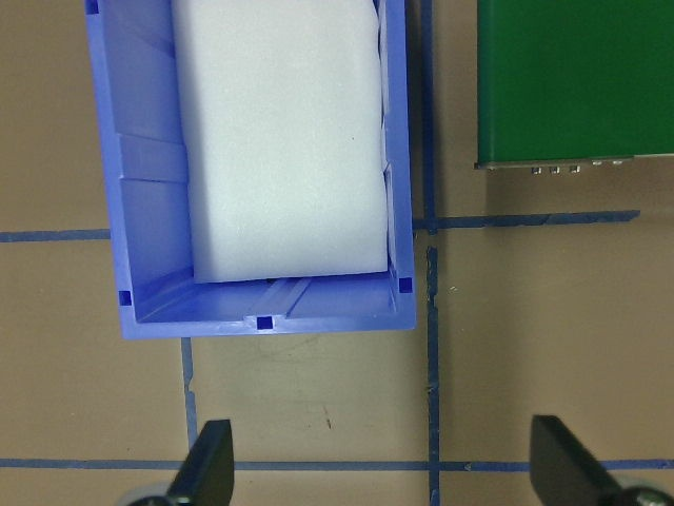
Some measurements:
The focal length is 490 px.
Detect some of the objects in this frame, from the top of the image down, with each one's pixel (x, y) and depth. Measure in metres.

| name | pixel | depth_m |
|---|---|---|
| blue plastic bin | [133, 59] | 0.349 |
| white foam sheet | [281, 99] | 0.410 |

